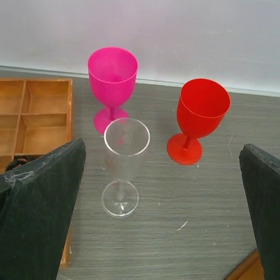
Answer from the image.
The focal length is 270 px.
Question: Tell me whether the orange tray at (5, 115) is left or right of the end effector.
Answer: left

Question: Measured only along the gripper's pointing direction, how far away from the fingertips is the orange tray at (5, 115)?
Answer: around 23.1 centimeters

